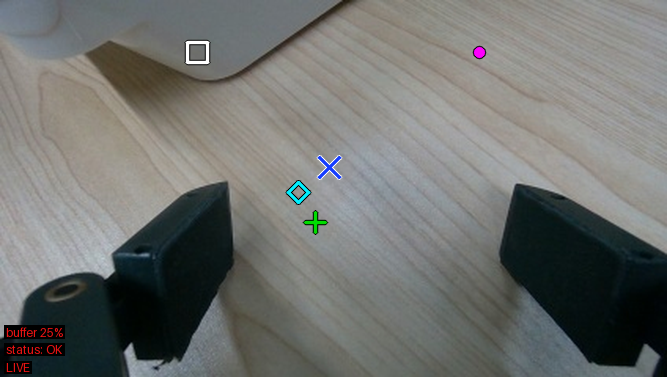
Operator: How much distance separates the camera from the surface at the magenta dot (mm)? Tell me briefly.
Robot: Approximately 140 millimetres.
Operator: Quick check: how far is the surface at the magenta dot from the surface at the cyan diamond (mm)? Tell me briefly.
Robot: About 96 millimetres apart.
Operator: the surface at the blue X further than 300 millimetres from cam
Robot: no
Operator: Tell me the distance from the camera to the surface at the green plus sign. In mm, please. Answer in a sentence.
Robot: That's 105 millimetres.
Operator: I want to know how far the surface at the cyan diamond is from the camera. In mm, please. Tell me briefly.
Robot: Depth: 110 millimetres.
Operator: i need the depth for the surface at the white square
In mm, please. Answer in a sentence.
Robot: I'd say 114 millimetres.
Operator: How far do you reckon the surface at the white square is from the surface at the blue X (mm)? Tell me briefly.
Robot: Roughly 59 millimetres in a straight line.
